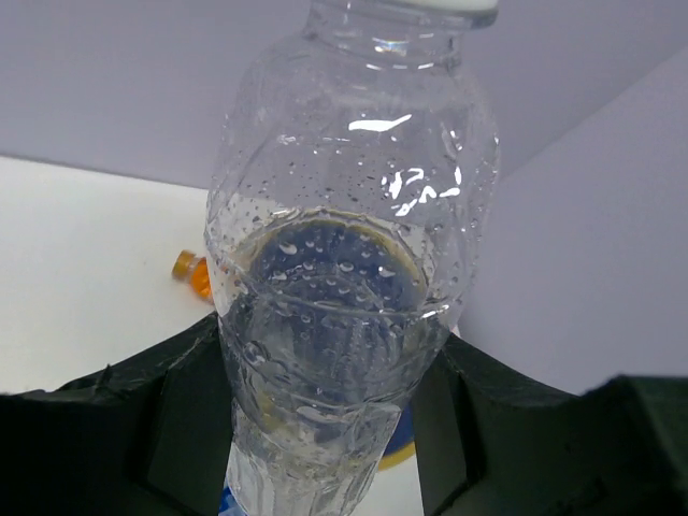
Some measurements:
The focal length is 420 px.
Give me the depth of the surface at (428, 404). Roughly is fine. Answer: around 4 in
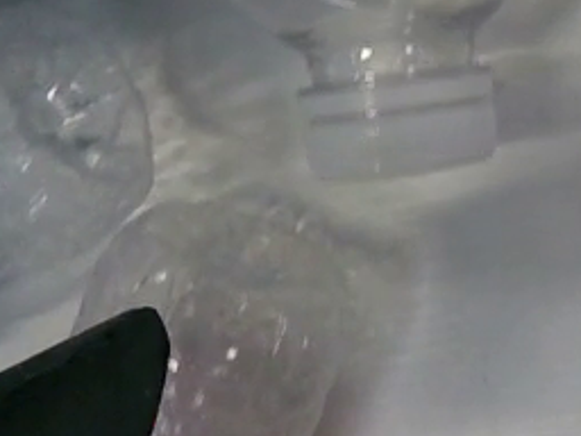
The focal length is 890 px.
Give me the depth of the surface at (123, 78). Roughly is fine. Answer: around 10 in
